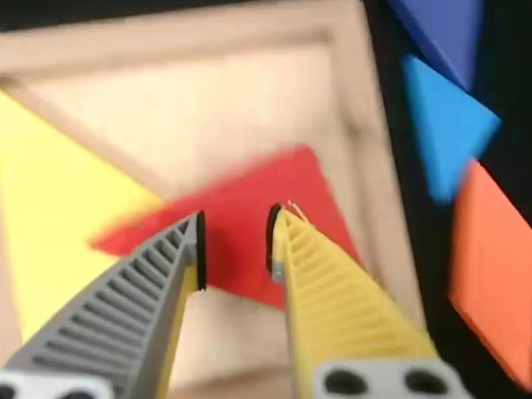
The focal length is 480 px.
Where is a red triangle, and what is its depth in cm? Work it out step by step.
Location: (237, 202)
Opposite edges: (201, 192), (249, 298)
Size in pixels = √((249 - 201)² + (298 - 192)²) = 116 px
Physical size ≈ 3.5 cm
Depth = focal length · physical size / size in pixels = 480 · 3.5 / 116 = 14.5 cm
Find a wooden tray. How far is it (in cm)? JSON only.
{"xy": [178, 96], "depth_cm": 14.7}
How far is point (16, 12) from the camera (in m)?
0.143
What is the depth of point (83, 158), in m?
0.139
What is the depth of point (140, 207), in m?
0.140
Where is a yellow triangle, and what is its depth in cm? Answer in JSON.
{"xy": [60, 194], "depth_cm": 13.8}
